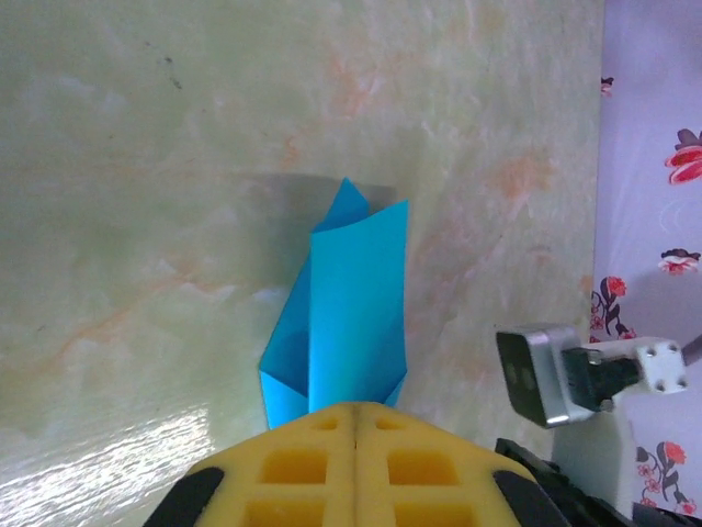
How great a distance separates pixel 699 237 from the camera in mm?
565

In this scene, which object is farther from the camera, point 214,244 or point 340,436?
point 214,244

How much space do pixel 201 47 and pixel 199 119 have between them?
0.078 ft

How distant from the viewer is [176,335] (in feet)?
0.472

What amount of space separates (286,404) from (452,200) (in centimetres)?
17.2

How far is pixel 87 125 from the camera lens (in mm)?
120

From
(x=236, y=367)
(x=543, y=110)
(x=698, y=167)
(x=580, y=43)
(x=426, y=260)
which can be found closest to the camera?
(x=236, y=367)

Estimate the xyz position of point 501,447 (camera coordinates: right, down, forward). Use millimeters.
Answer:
(78, 95, 222)

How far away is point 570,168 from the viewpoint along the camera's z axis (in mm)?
495

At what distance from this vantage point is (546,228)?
17.24 inches

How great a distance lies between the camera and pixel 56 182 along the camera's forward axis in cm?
11.5

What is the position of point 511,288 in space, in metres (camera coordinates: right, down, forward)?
(0.139, 0.022, 0.373)

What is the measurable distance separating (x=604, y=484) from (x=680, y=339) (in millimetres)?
548

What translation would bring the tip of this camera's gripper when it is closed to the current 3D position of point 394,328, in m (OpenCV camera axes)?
(0.022, 0.005, 0.132)

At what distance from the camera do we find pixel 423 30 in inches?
9.67

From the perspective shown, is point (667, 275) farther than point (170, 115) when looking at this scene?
Yes

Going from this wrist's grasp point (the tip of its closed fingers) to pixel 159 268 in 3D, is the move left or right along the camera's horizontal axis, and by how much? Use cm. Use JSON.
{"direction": "left", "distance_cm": 6.3}

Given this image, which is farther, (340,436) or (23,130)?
(23,130)

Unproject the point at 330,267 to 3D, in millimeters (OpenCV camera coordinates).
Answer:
(-8, 2, 167)

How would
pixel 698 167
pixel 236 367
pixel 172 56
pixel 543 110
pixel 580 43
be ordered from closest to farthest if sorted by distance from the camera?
1. pixel 172 56
2. pixel 236 367
3. pixel 543 110
4. pixel 580 43
5. pixel 698 167

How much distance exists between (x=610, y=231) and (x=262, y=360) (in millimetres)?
630

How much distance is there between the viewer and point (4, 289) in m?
0.108

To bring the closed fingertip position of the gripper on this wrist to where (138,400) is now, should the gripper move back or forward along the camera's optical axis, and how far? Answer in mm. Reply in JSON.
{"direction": "forward", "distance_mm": 40}

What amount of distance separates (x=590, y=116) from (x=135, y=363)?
601mm

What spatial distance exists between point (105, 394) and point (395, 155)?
0.566 ft

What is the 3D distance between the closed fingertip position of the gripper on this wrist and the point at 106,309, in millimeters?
82

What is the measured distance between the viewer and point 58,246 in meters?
0.117
